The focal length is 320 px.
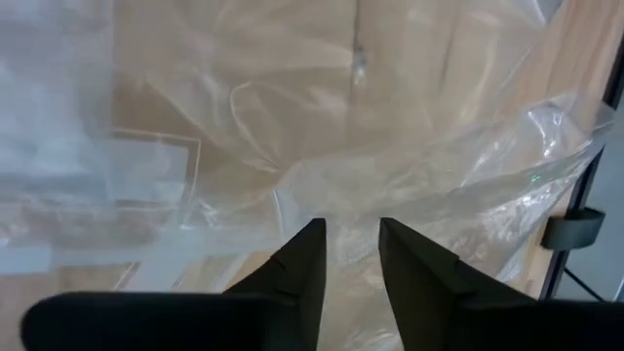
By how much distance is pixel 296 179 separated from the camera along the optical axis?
0.133m

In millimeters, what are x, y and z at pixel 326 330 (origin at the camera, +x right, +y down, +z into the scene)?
(7, 92, 191)

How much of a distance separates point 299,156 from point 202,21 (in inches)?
2.37

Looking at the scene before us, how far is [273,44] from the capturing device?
116 millimetres

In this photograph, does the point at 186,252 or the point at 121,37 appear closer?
the point at 121,37

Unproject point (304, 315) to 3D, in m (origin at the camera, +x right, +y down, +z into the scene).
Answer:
(-0.002, 0.027, 0.061)

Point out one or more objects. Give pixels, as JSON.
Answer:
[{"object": "clear bag film", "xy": [348, 211]}]

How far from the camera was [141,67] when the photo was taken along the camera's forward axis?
103 millimetres

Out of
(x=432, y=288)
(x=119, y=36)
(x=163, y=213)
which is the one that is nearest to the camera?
(x=432, y=288)

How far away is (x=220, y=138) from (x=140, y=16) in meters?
0.046

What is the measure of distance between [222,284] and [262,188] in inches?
1.95

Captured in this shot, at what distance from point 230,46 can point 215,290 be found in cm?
10.3

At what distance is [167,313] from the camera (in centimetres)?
3.5

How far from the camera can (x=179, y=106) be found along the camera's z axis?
0.360ft

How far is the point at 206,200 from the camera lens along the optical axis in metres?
0.123

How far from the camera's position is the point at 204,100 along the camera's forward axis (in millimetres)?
112

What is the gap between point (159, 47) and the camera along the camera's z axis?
10.4cm

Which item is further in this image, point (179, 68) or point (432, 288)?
point (179, 68)
